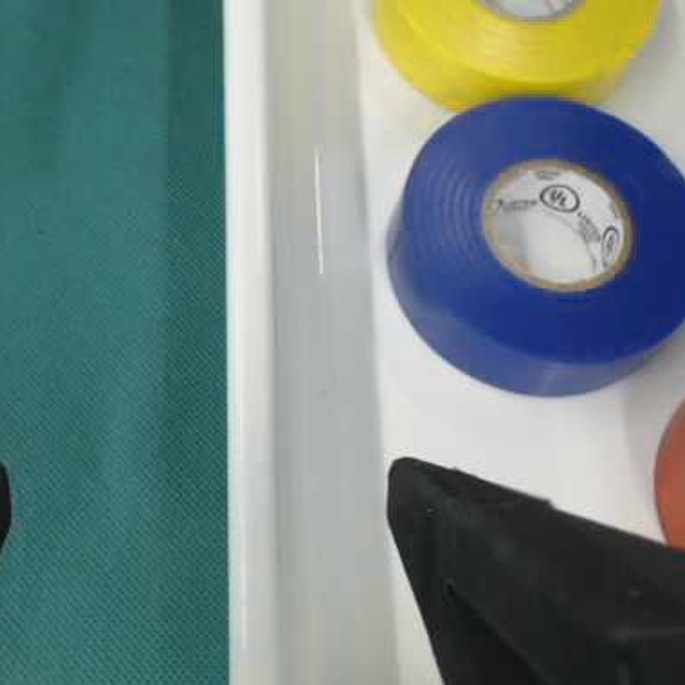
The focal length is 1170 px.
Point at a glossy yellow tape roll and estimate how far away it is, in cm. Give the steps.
Location: (465, 53)
Endpoints: (388, 54), (633, 54)
Span in pixels = 633 - 388 = 245 px
Actual span ≈ 6.2 cm
Distance from the camera = focal length · actual span / span in pixels = 1170 · 6.2 / 245 = 29.6 cm
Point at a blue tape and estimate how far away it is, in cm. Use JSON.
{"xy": [525, 337], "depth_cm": 26.7}
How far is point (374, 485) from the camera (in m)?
0.27
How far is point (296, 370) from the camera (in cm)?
28.0
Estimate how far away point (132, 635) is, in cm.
25.6
